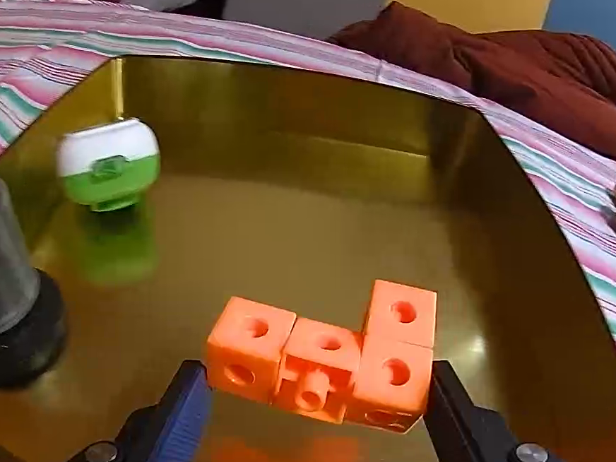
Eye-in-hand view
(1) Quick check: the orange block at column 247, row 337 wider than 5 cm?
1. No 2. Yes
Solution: 1.
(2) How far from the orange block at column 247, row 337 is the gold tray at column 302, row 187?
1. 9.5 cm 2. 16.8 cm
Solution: 2.
